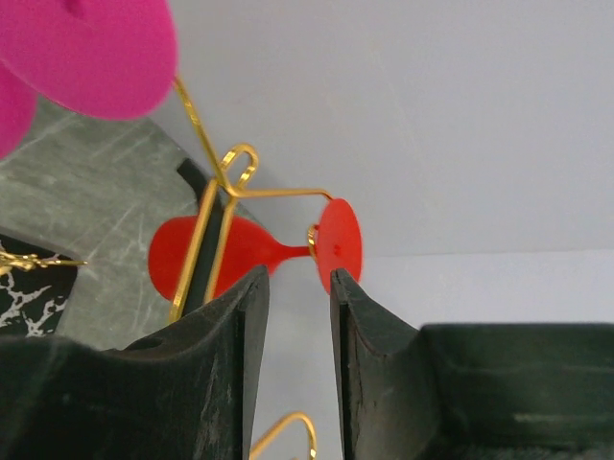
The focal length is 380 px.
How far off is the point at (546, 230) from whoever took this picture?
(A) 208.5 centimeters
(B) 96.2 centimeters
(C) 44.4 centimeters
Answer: C
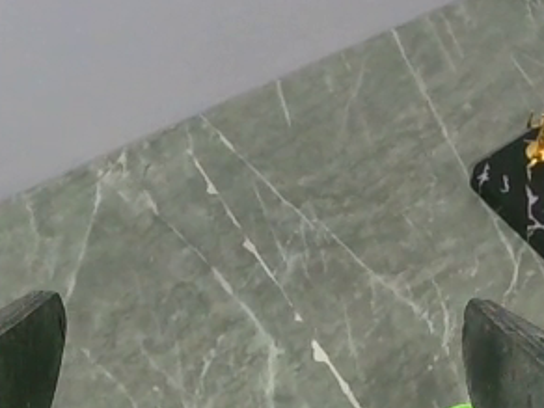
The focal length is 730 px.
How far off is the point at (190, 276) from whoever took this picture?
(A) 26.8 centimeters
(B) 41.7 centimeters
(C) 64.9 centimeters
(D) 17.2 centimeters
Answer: C
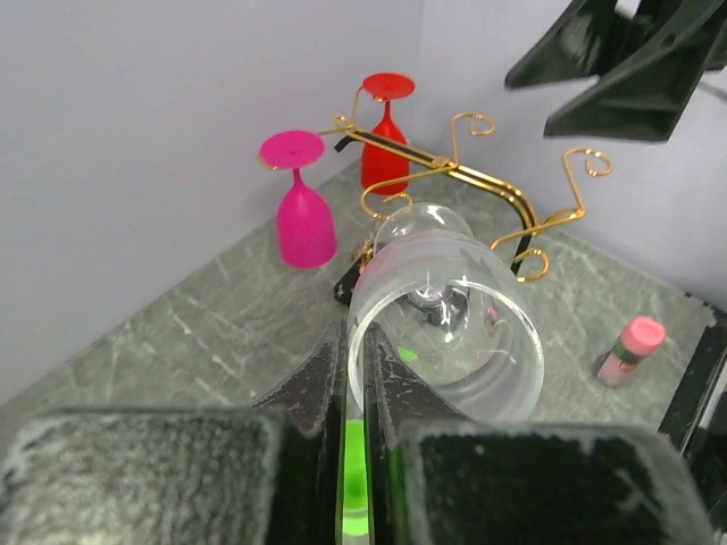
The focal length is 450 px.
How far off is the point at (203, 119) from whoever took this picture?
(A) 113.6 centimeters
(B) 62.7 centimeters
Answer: B
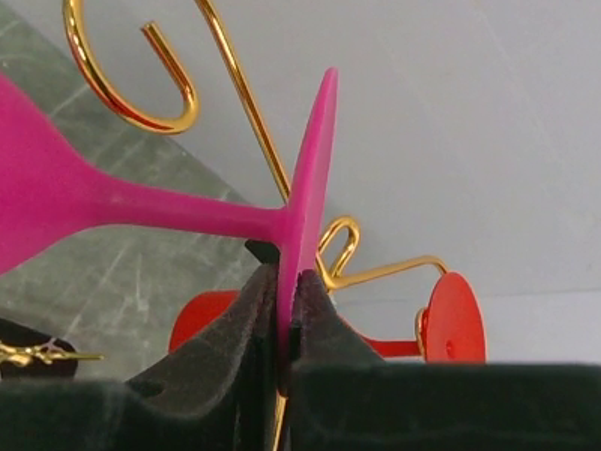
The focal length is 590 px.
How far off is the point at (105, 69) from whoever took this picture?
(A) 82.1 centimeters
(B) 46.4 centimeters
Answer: B
